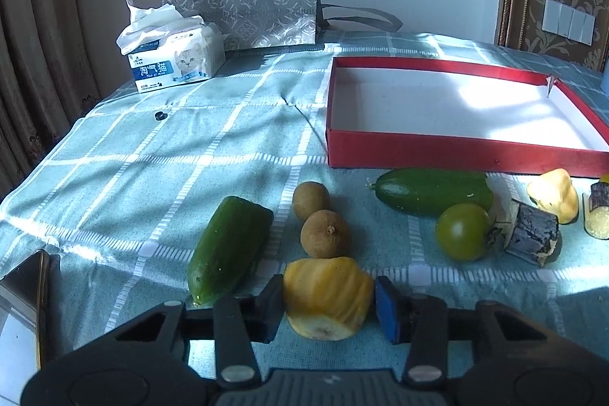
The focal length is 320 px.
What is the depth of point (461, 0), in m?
0.633
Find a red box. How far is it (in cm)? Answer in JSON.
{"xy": [428, 145], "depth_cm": 22.6}
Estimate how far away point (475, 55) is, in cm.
49.2
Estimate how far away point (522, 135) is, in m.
0.285
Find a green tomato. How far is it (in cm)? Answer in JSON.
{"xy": [464, 232], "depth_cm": 16.6}
